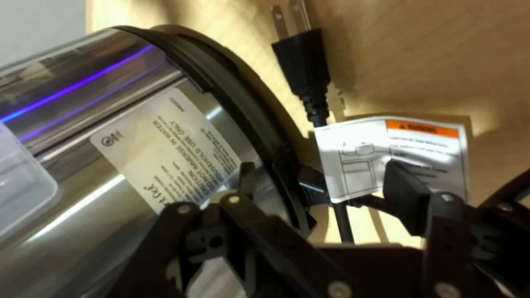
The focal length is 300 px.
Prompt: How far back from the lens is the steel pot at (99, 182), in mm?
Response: 139mm.

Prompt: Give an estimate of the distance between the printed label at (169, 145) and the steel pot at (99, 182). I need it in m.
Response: 0.037m.

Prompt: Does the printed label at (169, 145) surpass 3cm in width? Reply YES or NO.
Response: YES.

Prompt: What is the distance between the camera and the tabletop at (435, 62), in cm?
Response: 13.7cm.

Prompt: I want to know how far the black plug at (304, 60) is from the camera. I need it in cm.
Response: 15.9cm.

